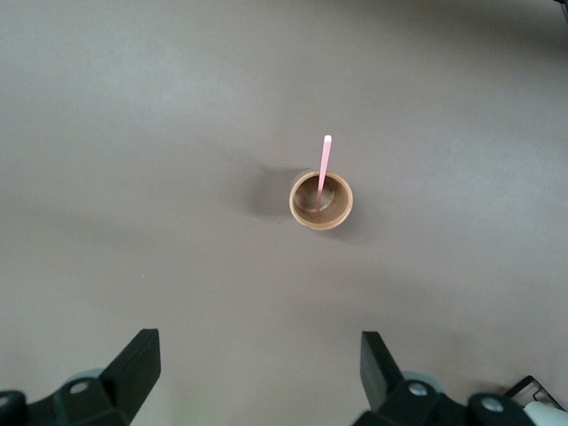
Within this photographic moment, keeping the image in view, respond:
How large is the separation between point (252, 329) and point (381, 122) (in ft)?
1.386

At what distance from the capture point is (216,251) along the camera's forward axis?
23.47 inches

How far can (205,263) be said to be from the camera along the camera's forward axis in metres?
0.599

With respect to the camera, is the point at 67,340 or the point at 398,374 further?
the point at 67,340

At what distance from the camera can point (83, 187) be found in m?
0.578

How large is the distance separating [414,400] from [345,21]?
56.6 cm

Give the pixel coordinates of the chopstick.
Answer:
(322, 164)

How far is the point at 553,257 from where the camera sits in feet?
1.958

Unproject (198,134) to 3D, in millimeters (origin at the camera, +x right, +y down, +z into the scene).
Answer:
(-145, -131, 564)

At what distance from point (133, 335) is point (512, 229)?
2.290ft

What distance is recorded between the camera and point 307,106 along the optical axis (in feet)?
1.826

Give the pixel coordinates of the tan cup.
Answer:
[325,200]

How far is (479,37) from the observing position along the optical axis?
1.767ft

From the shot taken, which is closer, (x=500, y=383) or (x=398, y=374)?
(x=398, y=374)

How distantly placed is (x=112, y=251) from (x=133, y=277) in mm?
58

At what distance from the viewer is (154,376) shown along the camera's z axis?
0.477ft

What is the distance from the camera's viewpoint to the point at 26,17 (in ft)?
1.755

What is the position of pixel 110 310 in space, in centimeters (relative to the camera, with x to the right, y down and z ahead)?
(-31.6, 17.2, 61.4)
